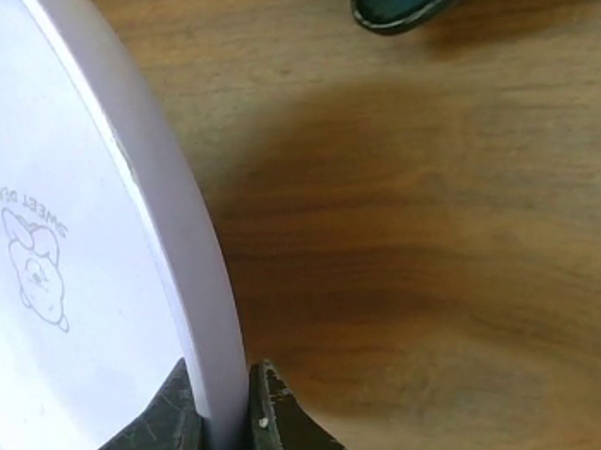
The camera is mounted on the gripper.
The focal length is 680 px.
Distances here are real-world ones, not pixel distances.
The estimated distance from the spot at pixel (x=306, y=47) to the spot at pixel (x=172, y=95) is 6.7 cm.
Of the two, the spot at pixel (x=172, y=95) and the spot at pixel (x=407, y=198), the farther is the spot at pixel (x=172, y=95).
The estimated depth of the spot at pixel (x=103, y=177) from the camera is 15.1 cm.
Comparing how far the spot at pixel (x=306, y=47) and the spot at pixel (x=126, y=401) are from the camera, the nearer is the spot at pixel (x=126, y=401).
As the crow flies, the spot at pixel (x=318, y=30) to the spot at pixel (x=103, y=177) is 15.6 cm.
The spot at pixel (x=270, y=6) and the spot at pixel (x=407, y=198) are 10.0 cm apart.
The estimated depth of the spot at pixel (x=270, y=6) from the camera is 29.0 cm.
